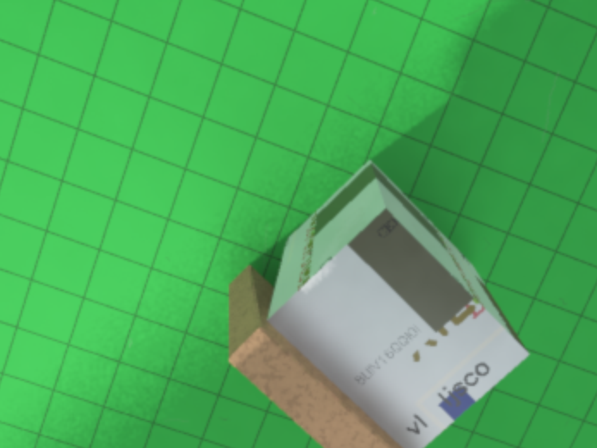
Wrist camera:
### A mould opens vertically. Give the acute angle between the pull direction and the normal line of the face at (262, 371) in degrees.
11

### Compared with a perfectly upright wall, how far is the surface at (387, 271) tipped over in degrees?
90

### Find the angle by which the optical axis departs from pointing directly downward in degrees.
14

